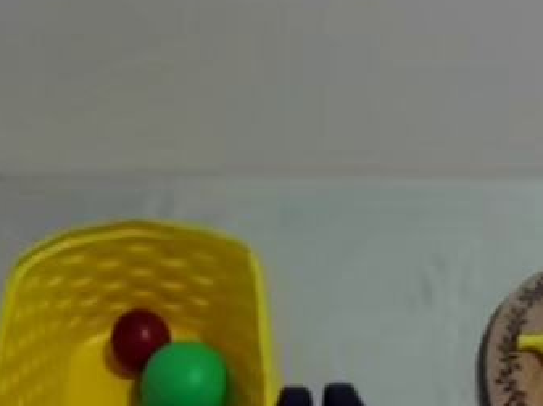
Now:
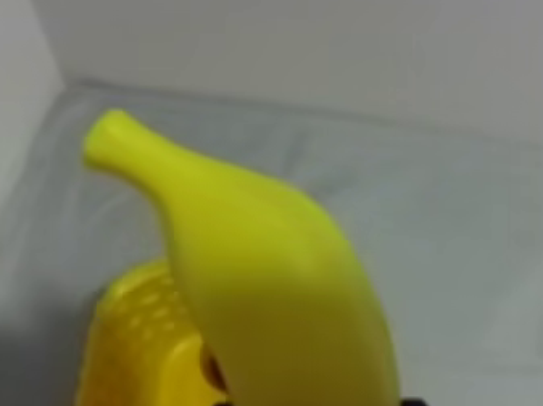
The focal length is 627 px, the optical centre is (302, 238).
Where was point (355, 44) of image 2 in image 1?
[206, 105]
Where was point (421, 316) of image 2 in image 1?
[292, 304]
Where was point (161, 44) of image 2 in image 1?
[50, 129]
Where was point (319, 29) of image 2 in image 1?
[176, 96]
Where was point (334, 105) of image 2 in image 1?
[196, 170]
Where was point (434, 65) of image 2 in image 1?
[273, 113]
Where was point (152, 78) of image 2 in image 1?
[42, 166]
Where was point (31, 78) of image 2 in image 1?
out of view
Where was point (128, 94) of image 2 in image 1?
[22, 183]
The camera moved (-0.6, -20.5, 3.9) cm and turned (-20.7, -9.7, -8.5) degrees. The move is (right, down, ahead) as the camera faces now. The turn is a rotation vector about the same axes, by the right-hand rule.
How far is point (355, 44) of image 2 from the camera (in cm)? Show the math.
Same point in image 1: (206, 105)
Lens distortion: too large to triangulate
Estimated depth ~ 53.3 cm
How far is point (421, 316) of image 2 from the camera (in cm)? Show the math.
Same point in image 1: (292, 304)
Lens distortion: small
Without the rotation = (292, 304) rotated by (20.7, 9.7, 8.5) degrees = (408, 79)
Shift in y = 79 - 316 = -237 px
Pixels from centre = 79 - 238 = -159 px
Depth = (focal length * move down - pixels from centre * move ahead) / shift = (627 * (-20.5) - (-159) * 3.9) / (-237) = (-12853.5 - (-620.1)) / (-237) = -12233.4 / (-237) = 51.6 cm
